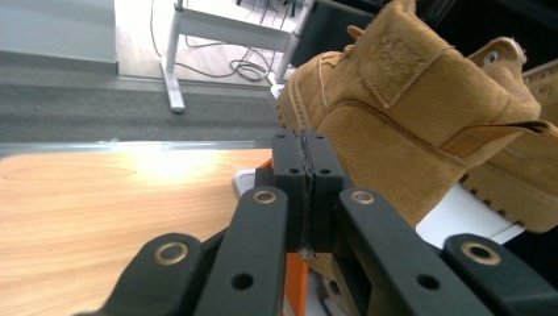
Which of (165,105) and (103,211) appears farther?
(165,105)

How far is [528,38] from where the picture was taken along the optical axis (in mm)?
1099

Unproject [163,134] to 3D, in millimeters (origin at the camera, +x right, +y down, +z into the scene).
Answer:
(-535, -108, 1329)

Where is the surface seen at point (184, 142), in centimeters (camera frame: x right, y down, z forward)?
(-44.2, -7.1, 134.5)

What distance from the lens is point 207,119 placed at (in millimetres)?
1523

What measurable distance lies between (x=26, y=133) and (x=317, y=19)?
1636mm

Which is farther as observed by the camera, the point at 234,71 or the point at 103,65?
the point at 234,71

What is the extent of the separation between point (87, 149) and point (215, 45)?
4.428ft

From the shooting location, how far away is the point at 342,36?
5.704 feet

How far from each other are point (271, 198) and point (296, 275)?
261mm

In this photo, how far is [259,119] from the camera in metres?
1.711

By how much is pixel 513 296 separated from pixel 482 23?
1.558 meters

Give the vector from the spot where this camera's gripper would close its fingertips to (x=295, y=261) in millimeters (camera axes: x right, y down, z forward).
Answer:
(8, 110, 198)

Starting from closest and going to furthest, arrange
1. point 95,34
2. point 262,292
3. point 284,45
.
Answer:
point 262,292 → point 95,34 → point 284,45

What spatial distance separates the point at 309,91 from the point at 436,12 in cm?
135.1

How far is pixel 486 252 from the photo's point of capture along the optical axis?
0.058 metres

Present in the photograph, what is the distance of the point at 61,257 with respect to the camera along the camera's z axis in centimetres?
28.6

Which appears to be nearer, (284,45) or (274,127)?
(274,127)

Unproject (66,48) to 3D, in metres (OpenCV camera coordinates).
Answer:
(-0.982, -0.509, 1.310)

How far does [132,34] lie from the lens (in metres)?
1.796

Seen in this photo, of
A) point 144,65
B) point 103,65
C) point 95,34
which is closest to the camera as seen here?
point 95,34

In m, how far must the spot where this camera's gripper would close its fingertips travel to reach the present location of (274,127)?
1.608

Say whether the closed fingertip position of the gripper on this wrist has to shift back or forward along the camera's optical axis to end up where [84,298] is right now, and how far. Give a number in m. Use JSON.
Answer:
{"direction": "forward", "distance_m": 0.158}

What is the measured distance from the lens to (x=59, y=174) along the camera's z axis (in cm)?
34.7

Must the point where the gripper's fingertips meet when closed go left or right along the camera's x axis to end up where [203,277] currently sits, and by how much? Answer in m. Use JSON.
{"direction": "left", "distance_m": 0.025}

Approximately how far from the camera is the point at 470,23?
49.35 inches
